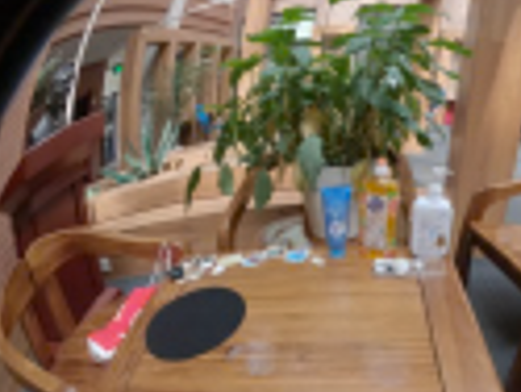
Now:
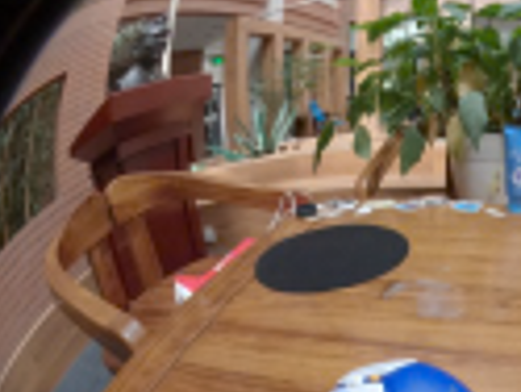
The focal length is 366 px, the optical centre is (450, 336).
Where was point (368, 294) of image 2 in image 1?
[216, 358]
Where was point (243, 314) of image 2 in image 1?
[143, 381]
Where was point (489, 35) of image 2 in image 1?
[343, 64]
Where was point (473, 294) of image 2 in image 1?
[283, 351]
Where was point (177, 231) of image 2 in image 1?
[80, 270]
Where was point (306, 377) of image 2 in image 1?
out of view
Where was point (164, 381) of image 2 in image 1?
out of view
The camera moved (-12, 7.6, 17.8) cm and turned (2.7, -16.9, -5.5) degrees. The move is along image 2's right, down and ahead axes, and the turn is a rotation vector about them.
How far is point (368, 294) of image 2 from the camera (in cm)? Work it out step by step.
Match in image 1: (216, 358)
Lens distortion: too large to triangulate
Depth by eye ≈ 38.6 cm
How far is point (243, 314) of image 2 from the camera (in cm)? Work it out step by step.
Match in image 1: (143, 381)
Lens distortion: too large to triangulate
Depth by eye ≈ 34.9 cm
